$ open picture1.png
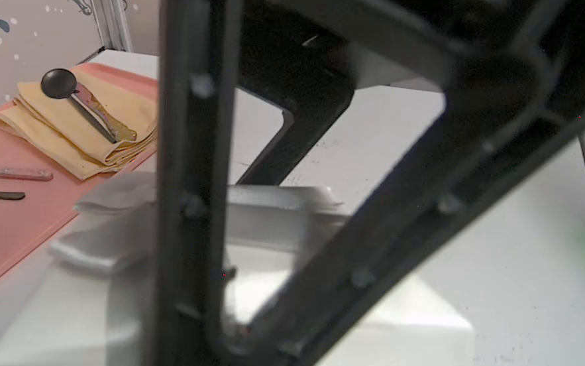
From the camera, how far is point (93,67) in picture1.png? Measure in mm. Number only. 673
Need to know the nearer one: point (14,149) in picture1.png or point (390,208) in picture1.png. point (390,208) in picture1.png
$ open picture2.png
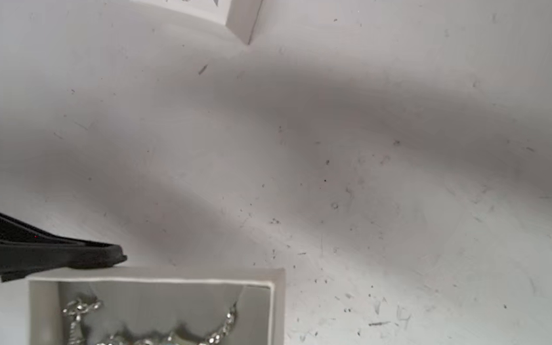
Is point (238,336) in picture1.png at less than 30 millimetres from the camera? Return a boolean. false
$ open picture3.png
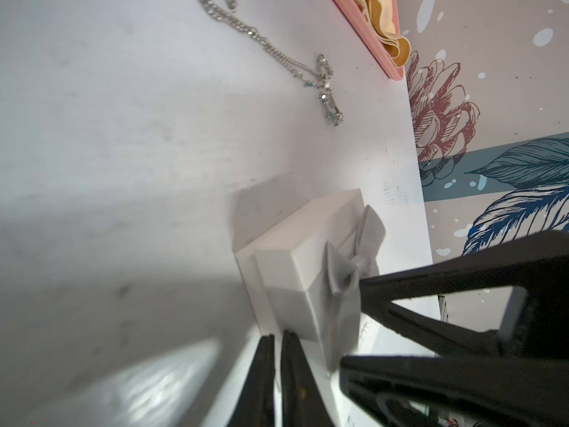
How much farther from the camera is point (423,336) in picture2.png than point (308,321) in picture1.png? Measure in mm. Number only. 169
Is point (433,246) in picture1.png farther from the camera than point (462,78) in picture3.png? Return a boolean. false
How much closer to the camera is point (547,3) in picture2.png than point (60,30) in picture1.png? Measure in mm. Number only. 469
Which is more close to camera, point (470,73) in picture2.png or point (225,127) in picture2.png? point (470,73) in picture2.png
